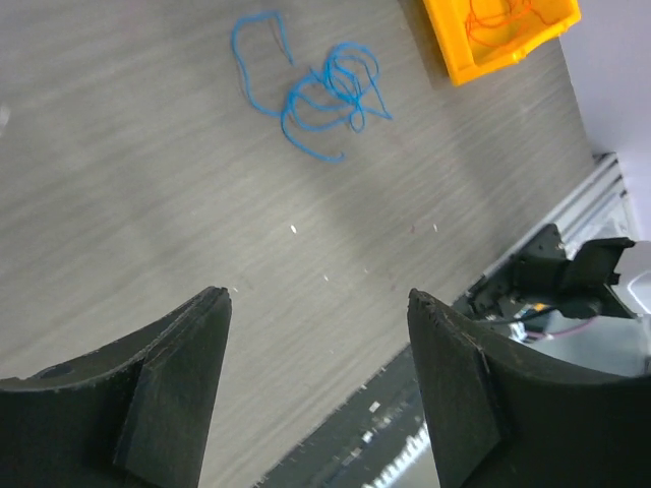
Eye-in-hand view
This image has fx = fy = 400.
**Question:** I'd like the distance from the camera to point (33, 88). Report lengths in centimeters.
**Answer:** About 28.9 centimeters

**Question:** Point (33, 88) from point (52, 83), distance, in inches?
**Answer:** About 0.5 inches

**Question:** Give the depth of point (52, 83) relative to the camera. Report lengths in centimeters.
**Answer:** About 29.4 centimeters

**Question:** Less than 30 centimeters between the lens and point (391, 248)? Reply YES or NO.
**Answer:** NO

